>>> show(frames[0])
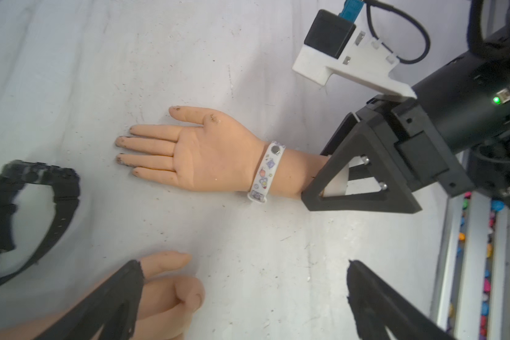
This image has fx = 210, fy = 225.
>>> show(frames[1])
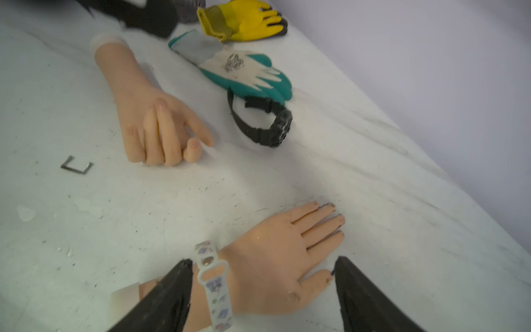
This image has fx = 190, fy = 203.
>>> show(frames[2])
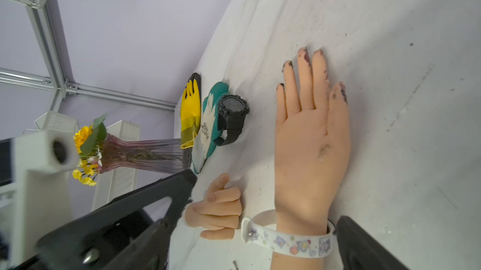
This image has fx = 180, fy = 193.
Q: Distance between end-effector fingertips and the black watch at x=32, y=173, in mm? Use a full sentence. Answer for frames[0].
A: The black watch at x=32, y=173 lies roughly 227 mm from the fingertips.
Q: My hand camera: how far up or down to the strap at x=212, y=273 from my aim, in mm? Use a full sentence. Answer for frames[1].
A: Aligning the fingers with the strap at x=212, y=273, as seen in the wrist camera, takes a vertical move of 34 mm down.
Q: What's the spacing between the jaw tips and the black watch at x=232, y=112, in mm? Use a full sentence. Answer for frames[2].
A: The black watch at x=232, y=112 sits 220 mm from the gripper's fingertips.
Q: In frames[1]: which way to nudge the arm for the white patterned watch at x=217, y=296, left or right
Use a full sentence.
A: The white patterned watch at x=217, y=296 lies to the gripper's left.
